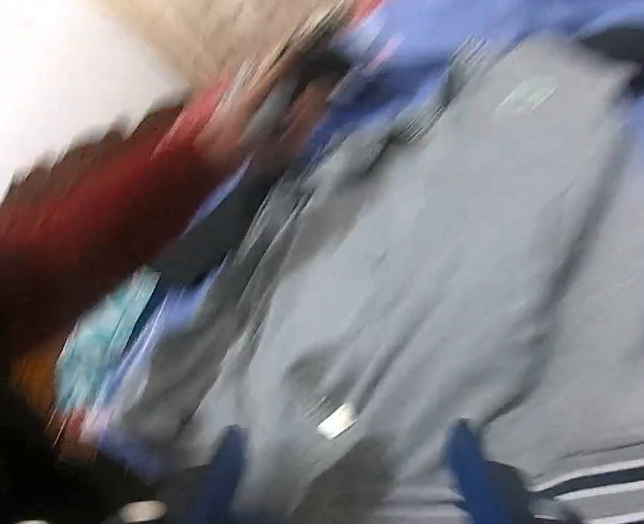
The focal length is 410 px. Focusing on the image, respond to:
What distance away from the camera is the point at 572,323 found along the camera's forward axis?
200 millimetres

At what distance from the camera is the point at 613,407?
152 mm

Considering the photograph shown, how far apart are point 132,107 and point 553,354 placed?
168.6cm

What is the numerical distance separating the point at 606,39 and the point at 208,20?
159.3cm

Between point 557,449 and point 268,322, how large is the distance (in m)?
0.320

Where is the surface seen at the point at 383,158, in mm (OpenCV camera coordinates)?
(76, -134, 503)

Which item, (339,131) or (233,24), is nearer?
(339,131)

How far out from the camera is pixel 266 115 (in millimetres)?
370

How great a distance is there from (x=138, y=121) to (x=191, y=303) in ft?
3.571

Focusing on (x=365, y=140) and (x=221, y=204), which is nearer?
(x=365, y=140)

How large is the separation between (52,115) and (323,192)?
1.306m

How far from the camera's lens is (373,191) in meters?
0.461

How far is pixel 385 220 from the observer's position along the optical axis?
398mm

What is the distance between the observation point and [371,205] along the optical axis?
438 mm

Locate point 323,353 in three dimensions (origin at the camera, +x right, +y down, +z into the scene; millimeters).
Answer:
(1, 75, 327)

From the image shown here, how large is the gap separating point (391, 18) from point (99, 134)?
3.830 ft

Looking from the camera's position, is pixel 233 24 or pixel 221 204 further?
pixel 233 24

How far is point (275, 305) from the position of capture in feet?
1.451

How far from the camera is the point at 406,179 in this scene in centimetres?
42.2

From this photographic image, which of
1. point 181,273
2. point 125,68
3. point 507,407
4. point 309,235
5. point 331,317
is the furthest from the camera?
point 125,68

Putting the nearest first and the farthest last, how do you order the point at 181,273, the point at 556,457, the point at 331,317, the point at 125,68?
the point at 556,457
the point at 331,317
the point at 181,273
the point at 125,68

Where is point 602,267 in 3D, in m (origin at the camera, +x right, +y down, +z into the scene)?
(0.170, -0.003, 0.204)

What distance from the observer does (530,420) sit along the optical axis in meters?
0.182
